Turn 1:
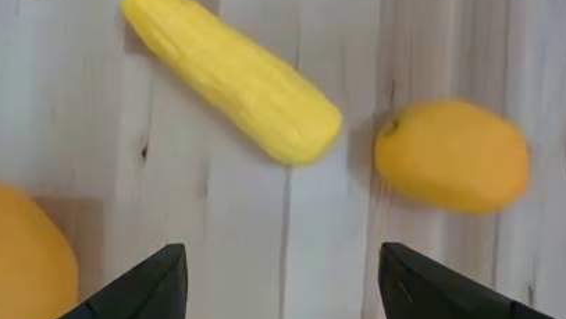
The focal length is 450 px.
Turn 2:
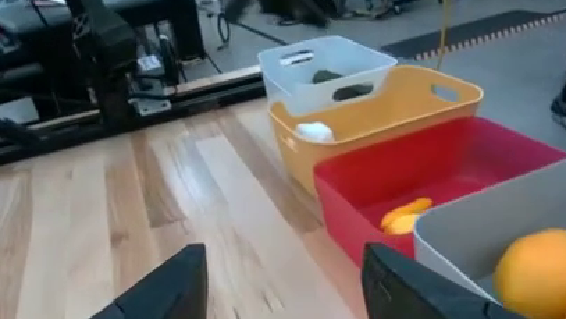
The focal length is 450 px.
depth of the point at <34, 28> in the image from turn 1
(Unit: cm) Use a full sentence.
The point at <34, 28> in the image from turn 1 has a depth from the camera of 21.7 cm.
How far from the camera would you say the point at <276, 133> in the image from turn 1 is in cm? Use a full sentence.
The distance from the camera to the point at <276, 133> in the image from turn 1 is 20.8 cm.
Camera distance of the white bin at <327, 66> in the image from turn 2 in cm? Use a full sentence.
From the look of it, the white bin at <327, 66> in the image from turn 2 is 74.7 cm from the camera.
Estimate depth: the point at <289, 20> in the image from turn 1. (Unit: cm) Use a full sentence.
From where the picture was taken, the point at <289, 20> in the image from turn 1 is about 24.5 cm away.
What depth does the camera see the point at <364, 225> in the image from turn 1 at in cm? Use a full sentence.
From the lens, the point at <364, 225> in the image from turn 1 is about 24.8 cm away.
